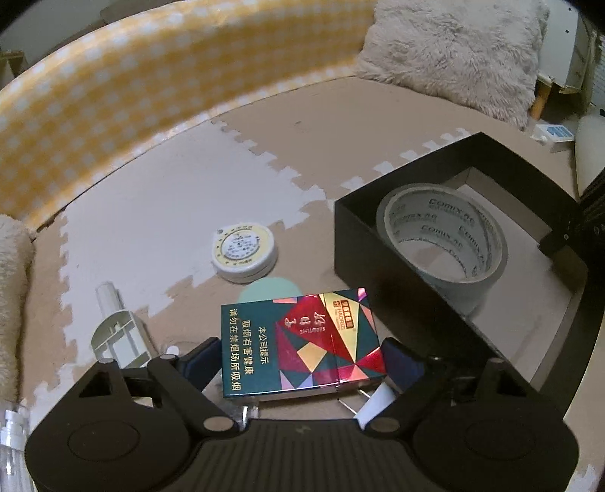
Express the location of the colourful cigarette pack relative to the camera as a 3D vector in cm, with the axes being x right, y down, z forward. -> (0.1, 3.2, 13.8)
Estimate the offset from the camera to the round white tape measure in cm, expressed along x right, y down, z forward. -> (-4.3, -1.8, 20.7)
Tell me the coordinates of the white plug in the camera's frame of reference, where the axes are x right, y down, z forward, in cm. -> (3.8, 6.7, 13.3)
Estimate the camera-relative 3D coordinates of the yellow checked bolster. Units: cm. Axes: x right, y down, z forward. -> (-20.4, -27.2, 27.1)
